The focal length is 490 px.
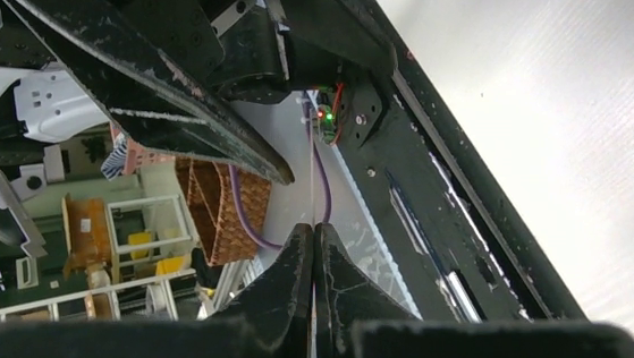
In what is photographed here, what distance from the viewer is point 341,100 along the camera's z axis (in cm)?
52.4

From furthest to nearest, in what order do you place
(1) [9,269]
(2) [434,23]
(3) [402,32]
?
(1) [9,269]
(3) [402,32]
(2) [434,23]

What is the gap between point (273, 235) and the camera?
77.3 cm

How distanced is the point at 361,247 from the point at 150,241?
439.6cm

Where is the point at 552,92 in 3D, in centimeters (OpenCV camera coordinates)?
(15.2, -5.6, 31.4)

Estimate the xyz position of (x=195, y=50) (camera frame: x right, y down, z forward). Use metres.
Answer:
(-0.054, -0.057, 0.218)

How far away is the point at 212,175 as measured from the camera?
2.813 feet

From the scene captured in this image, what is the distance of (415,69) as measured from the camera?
432 mm

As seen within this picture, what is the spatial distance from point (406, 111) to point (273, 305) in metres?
0.380

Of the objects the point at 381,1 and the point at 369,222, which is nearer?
the point at 381,1

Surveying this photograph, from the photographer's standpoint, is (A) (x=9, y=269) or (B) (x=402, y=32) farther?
(A) (x=9, y=269)

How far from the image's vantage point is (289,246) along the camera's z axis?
0.397ft

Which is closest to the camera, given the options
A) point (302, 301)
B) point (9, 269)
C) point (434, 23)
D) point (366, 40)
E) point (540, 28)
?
point (302, 301)

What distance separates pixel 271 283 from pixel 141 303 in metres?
4.691

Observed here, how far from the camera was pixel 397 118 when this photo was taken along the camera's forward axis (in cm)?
45.5

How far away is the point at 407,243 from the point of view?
1.526 feet

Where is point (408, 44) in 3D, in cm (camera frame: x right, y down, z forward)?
(8.1, -11.9, 43.4)

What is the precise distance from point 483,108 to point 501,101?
0.018 meters

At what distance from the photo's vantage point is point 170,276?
4.221 m

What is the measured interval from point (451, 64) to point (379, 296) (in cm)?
33.8

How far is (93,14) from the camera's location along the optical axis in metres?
0.153

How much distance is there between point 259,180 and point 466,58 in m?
0.425

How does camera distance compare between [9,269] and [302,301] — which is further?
[9,269]
